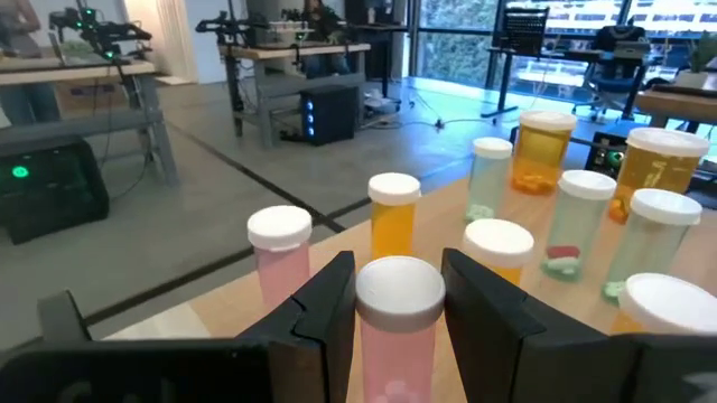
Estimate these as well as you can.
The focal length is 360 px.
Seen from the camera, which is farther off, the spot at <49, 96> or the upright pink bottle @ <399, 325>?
the spot at <49, 96>
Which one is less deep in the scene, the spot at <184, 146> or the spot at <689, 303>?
The spot at <689, 303>.
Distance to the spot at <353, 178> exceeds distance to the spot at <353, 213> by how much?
Just about 0.5 meters.
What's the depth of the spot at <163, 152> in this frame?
Depth: 2.5 meters.
